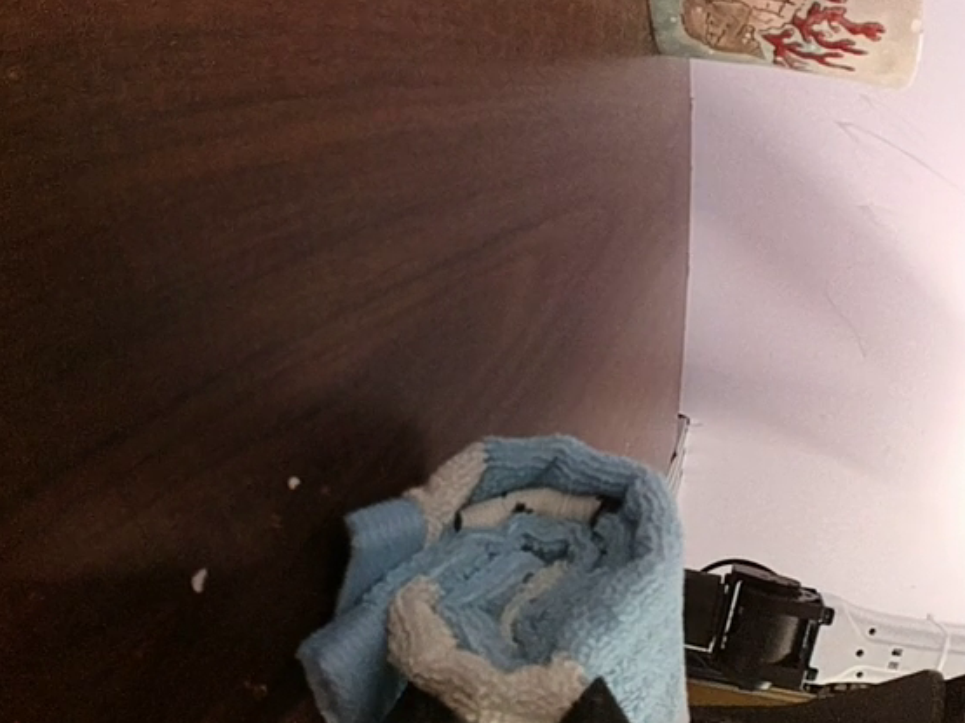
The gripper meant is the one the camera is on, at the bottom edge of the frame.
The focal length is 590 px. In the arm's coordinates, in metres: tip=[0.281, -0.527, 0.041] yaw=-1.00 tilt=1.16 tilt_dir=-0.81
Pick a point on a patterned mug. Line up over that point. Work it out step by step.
Patterned mug: pixel (819, 14)
Spot straight below the gripper: (357, 643)
Gap right in the image ≈ 0.215 m
Gap up in the image ≈ 0.194 m
Image right, in the arm's axes = (cos(yaw), sin(yaw)) = (cos(-1.00), sin(-1.00)) = (0.540, -0.841)
Image up, in the arm's axes = (-sin(yaw), cos(yaw)) = (0.841, 0.540)
Move = gap right * image right + gap up * image up = 0.215 * (0.540, -0.841) + 0.194 * (0.841, 0.540) = (0.279, -0.076) m
Goal = tip + move = (0.281, -0.527) + (0.279, -0.076) = (0.560, -0.603) m
Length of the move = sqrt(0.279^2 + (-0.076)^2) = 0.289 m
Lined up before the move (within 0.02 m)? 0.289 >= 0.02, so no
